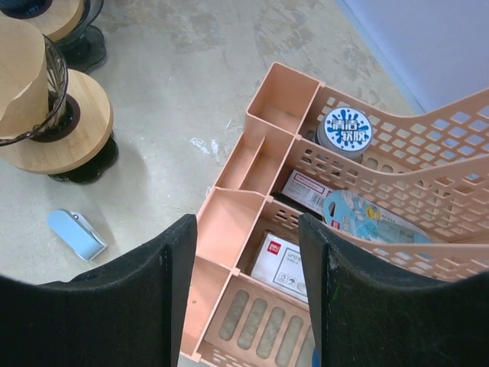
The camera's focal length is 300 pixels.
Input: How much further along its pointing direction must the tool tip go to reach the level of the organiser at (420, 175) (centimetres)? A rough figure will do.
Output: 11
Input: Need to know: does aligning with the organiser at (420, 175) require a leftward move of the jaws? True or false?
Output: false
